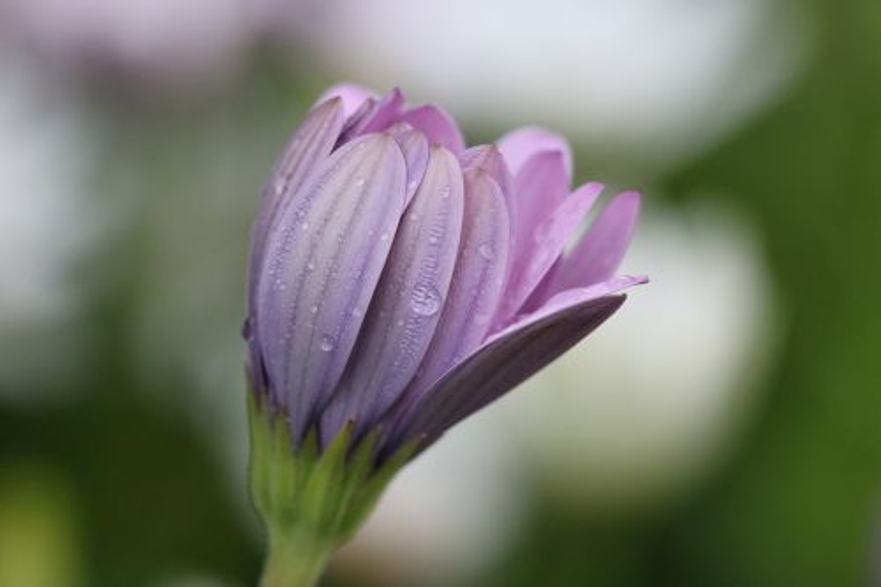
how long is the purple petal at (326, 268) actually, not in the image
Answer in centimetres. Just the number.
2.2
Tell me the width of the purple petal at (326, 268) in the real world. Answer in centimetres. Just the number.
0.8
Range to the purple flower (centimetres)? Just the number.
20.1
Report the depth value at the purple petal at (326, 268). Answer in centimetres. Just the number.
20.2
